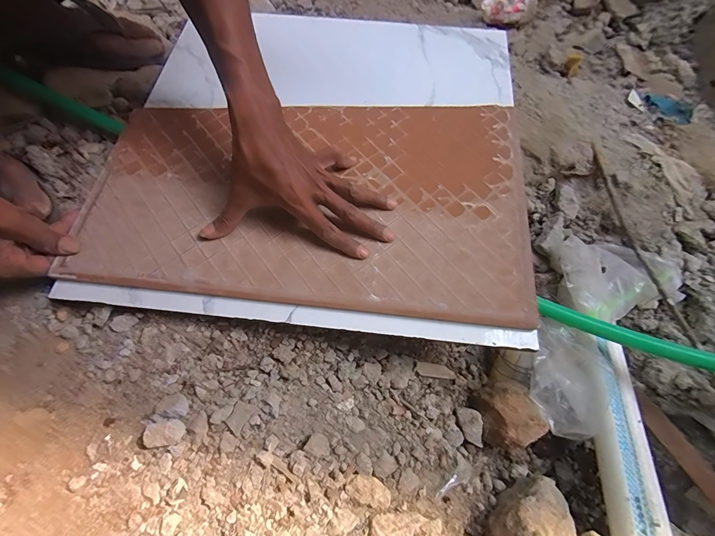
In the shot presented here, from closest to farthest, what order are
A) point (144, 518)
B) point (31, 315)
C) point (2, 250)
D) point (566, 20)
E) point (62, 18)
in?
1. point (144, 518)
2. point (2, 250)
3. point (31, 315)
4. point (62, 18)
5. point (566, 20)

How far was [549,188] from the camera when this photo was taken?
543 mm

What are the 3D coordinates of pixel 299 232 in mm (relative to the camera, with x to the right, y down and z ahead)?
(-63, -38, 382)

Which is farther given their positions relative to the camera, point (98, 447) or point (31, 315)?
point (31, 315)

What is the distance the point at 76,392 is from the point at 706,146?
90.1 centimetres

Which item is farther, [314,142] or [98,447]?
[314,142]

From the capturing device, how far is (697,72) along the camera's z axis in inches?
25.86

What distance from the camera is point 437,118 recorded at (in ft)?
1.484

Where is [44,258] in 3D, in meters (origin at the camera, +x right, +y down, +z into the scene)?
(-0.323, -0.010, 0.362)

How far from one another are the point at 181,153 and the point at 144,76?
19.8 centimetres

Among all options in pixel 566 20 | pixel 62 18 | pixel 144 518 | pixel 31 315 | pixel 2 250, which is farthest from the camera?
pixel 566 20

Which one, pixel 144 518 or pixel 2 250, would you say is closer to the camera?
pixel 144 518

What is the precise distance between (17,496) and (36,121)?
466 mm

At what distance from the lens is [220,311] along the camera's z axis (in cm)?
35.5

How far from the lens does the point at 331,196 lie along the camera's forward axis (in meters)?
0.361

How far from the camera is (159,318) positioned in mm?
375

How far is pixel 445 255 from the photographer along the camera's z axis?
0.372 m

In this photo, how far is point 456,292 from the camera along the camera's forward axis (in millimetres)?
354

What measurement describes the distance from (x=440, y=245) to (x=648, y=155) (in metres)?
0.414

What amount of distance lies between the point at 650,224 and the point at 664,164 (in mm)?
103

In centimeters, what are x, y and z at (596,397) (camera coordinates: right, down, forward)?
(24.7, 13.4, 36.3)

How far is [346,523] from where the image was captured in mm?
319

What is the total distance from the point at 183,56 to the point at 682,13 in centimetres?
93.4
